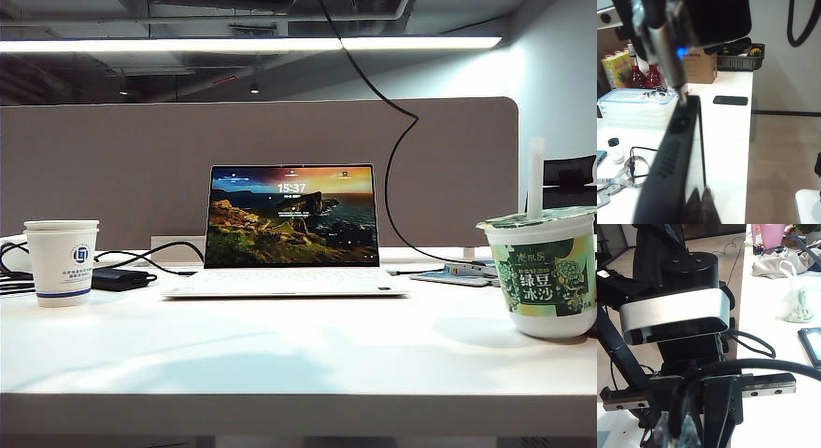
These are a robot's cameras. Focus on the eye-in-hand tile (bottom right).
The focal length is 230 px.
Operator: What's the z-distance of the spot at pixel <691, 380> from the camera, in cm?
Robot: 9.9 cm
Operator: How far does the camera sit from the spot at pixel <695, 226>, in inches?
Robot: 196.5 in
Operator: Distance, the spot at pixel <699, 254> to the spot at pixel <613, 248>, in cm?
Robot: 515.9 cm
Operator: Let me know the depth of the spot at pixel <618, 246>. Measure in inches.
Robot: 192.4 in
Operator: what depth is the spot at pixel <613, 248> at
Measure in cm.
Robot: 468.6 cm
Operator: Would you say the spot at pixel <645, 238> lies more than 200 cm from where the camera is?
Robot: no
